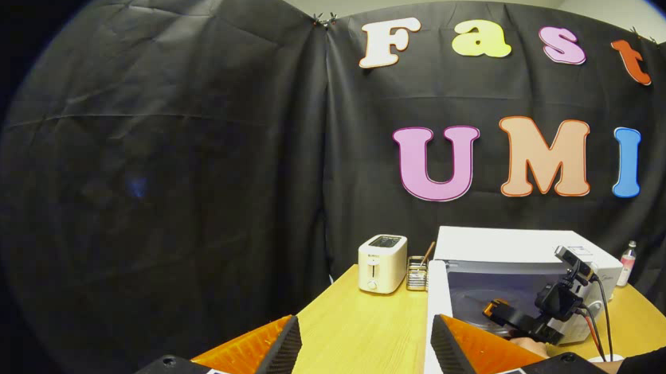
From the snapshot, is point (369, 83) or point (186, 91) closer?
point (186, 91)

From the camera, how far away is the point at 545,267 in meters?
0.300

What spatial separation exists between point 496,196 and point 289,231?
2.370 feet

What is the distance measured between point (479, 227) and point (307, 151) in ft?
2.238

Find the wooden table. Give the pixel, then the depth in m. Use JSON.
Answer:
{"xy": [359, 346], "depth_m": 0.425}

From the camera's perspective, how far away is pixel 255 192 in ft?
2.347

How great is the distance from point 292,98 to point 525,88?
844 mm

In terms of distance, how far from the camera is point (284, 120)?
32.20 inches

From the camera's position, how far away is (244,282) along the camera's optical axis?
0.650 metres

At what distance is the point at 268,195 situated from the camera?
2.487 feet

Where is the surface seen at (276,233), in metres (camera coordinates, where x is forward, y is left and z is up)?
(0.806, 0.186, -0.169)

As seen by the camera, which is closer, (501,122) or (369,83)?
(501,122)

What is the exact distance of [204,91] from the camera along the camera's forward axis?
0.567 meters

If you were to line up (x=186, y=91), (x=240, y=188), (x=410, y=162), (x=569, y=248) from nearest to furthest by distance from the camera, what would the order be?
(x=569, y=248) → (x=186, y=91) → (x=240, y=188) → (x=410, y=162)

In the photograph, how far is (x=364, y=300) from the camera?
0.602m

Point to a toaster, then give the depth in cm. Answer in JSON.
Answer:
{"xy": [381, 263], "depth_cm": 59.6}

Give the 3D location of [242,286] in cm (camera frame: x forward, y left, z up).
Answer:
(64.2, 26.6, -31.0)

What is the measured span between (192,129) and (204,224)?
26.6 centimetres

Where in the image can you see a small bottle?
[627, 263]

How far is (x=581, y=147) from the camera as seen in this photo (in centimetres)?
54.2
